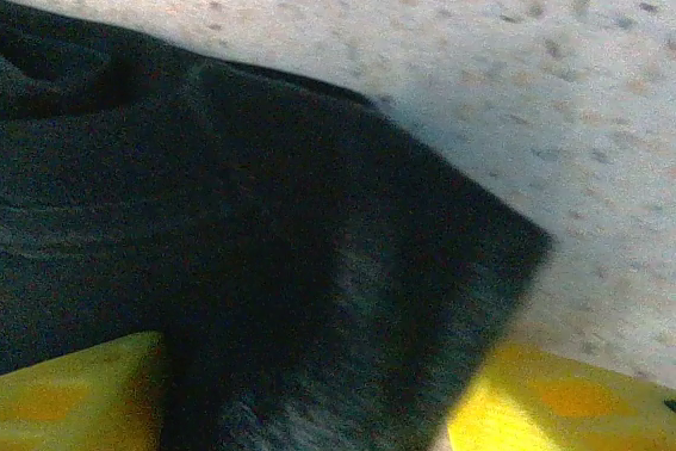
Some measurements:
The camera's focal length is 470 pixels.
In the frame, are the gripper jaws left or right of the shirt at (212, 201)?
right
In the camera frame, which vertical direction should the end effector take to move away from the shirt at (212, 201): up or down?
down
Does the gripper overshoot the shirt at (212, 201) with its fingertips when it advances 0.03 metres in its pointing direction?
yes
